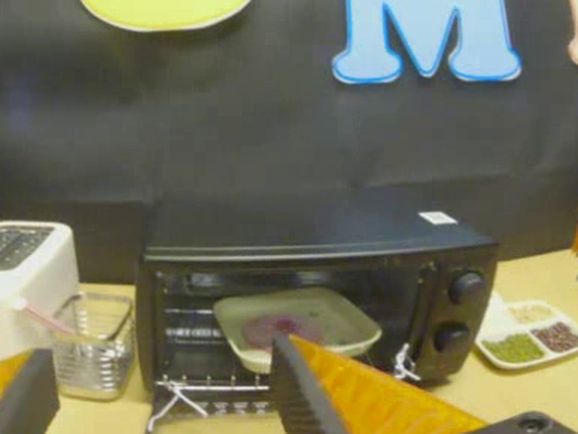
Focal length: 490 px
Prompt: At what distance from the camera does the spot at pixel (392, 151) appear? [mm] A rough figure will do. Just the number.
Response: 772

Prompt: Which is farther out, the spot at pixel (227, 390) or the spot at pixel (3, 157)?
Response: spot at pixel (3, 157)

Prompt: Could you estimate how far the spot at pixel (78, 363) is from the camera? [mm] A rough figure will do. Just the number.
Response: 461

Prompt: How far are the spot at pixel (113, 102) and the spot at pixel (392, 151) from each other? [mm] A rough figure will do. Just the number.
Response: 456

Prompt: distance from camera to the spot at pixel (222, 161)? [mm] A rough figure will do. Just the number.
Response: 732

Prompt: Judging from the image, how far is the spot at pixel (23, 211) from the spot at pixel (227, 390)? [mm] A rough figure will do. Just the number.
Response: 485

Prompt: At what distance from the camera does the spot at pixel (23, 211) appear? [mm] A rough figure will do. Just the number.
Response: 698

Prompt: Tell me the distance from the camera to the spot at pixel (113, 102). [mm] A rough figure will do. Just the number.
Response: 663

